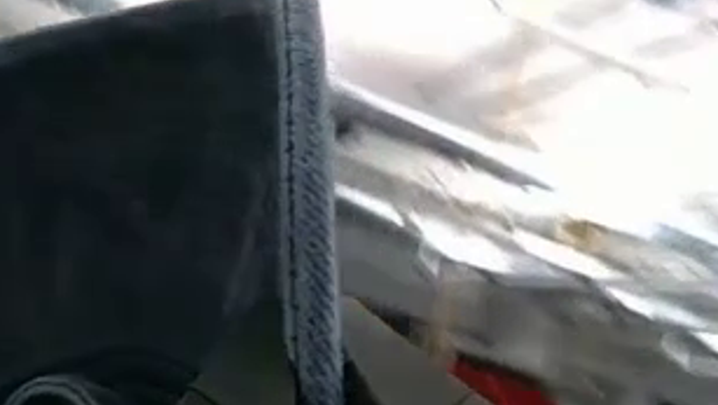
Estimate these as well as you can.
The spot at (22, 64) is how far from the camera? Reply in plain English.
Maybe 14.0 cm.
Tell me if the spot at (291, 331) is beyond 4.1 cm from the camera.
yes
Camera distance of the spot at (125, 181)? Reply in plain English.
It's roughly 13.9 cm from the lens.
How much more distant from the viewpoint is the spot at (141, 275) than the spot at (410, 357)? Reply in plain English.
The gap is 5.3 cm.
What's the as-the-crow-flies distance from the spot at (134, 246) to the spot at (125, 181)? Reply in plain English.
The distance is about 1.3 cm.
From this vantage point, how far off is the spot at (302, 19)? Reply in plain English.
I'd estimate 12.1 cm.
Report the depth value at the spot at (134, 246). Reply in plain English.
Around 13.9 cm.
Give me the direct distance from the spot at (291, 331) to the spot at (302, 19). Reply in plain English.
Around 5.5 cm.
